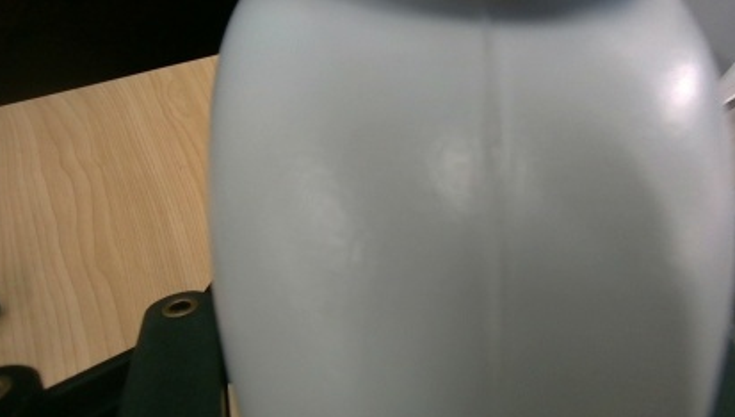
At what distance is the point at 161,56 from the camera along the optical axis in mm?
1054

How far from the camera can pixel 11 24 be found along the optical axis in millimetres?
891

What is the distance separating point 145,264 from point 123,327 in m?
0.051

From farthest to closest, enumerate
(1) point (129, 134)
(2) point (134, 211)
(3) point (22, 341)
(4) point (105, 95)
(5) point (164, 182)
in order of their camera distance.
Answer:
(4) point (105, 95) → (1) point (129, 134) → (5) point (164, 182) → (2) point (134, 211) → (3) point (22, 341)

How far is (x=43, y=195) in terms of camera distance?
34.0cm

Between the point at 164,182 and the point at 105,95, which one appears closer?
the point at 164,182

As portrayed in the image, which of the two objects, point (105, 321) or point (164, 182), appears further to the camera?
point (164, 182)

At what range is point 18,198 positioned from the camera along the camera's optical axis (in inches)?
13.27

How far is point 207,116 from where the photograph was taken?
1.362ft

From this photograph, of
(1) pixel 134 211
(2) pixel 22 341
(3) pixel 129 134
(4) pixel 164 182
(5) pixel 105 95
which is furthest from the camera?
(5) pixel 105 95

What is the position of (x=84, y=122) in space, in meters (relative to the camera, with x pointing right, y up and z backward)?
(-0.299, 0.091, -0.403)

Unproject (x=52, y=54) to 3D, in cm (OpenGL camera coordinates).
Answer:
(-78.7, 38.5, -95.3)

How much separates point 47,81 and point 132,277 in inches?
39.76

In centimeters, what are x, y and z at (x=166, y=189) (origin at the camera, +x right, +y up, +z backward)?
(-18.3, 1.7, -35.0)

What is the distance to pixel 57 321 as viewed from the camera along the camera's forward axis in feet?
0.890

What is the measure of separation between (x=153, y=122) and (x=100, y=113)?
0.203 ft

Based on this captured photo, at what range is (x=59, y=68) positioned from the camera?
38.35 inches

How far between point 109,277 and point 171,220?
6.4cm

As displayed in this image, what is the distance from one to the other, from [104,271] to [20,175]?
15.3 centimetres

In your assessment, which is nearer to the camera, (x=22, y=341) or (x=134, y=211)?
(x=22, y=341)

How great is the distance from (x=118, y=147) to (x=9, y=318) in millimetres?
178

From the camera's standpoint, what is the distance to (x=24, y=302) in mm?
279

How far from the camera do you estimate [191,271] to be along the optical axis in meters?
0.301
